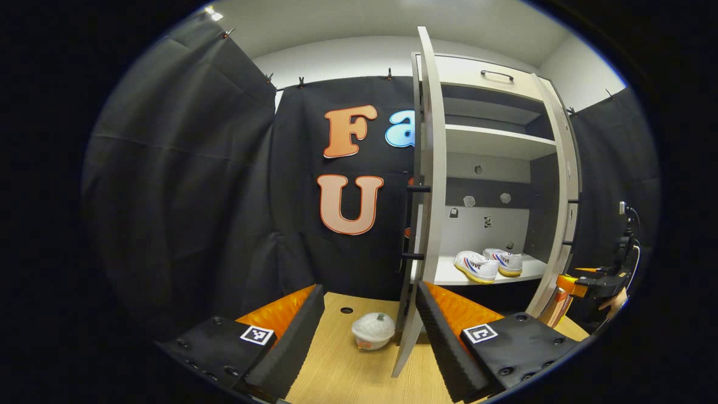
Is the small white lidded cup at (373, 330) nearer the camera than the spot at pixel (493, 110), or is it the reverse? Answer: The small white lidded cup at (373, 330) is the nearer one.
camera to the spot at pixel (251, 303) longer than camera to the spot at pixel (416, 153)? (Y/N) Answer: Y
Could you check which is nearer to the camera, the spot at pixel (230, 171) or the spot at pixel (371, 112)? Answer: Should be the spot at pixel (230, 171).
